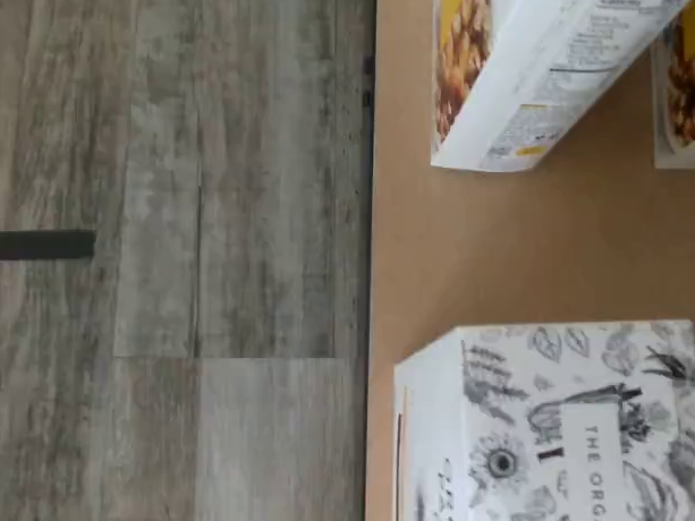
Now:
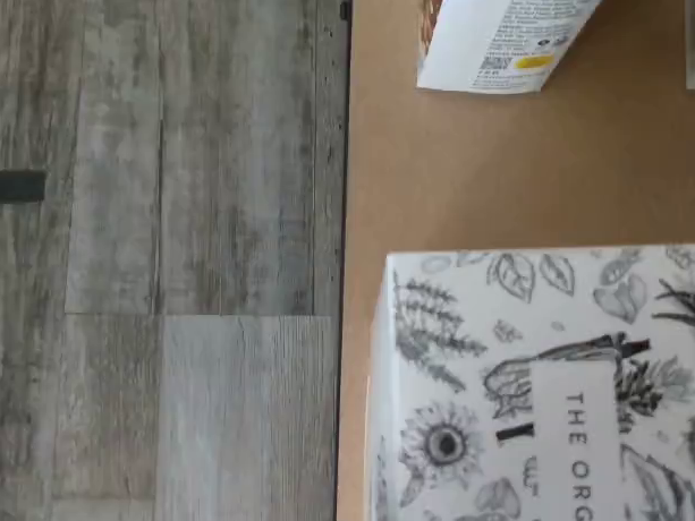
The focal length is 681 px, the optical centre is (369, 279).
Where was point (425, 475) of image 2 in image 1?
[488, 484]
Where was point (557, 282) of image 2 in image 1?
[577, 348]
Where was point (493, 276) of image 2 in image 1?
[532, 344]
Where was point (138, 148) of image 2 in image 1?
[179, 211]
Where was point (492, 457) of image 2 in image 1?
[535, 471]
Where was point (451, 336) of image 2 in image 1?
[504, 386]
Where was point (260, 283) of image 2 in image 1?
[286, 329]
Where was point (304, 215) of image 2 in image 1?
[325, 270]
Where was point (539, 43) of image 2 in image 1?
[536, 138]
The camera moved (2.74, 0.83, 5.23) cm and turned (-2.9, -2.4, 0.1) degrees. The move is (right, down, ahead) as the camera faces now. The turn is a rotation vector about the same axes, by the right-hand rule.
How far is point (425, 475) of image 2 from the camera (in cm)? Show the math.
Match in image 1: (488, 484)
Lens distortion: small
With the camera's turn undone = (488, 484) rotated by (2.9, 2.4, -0.1) degrees = (516, 448)
Disparity in x = 516 - 425 = 91 px
Pixels from centre = 516 - 369 = 147 px
Depth = (focal length * move right - pixels from centre * move ahead) / disparity = (681 * 2.74 - 147 * 5.23) / 91 = (1865.94 - 768.81) / 91 = 1097.13 / 91 = 12.1 cm
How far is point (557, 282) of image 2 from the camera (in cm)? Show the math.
Match in image 1: (577, 348)
Lens distortion: small
With the camera's turn undone = (577, 348) rotated by (2.9, 2.4, -0.1) degrees = (608, 314)
Disparity in x = 608 - 557 = 51 px
Pixels from centre = 608 - 369 = 239 px
Depth = (focal length * move right - pixels from centre * move ahead) / disparity = (681 * 2.74 - 239 * 5.23) / 51 = (1865.94 - 1249.97) / 51 = 615.97 / 51 = 12.1 cm
